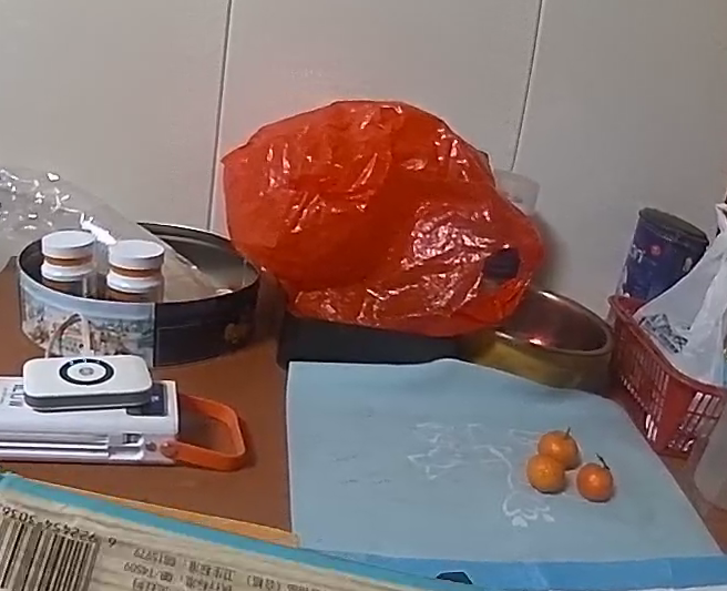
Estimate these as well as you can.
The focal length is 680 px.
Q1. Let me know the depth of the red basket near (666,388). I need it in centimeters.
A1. 64.9 centimeters

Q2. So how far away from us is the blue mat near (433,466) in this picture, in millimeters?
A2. 562 millimeters

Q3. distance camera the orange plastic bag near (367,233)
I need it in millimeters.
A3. 653 millimeters

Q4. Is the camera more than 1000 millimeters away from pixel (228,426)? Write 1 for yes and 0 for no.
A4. 0

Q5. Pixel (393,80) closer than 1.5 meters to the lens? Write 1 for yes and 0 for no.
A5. 1

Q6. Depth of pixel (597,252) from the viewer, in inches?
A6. 38.3 inches

